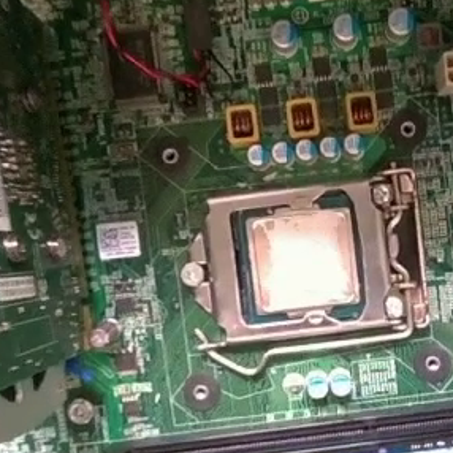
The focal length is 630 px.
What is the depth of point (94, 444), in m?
0.201
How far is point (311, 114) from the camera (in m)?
0.191
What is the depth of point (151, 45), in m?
0.193
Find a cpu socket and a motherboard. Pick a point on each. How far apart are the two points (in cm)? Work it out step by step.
Cpu socket: at (317, 262), depth ~ 19.5 cm
Motherboard: at (225, 182), depth ~ 19.6 cm
Difference across the image ~ 3.8 cm
Depth difference = 19.6 - 19.5 = 0.1 cm
Total distance = sqrt(difference across the image**2 + depth difference**2) = sqrt(3.8**2 + 0.1**2) = 3.8 cm
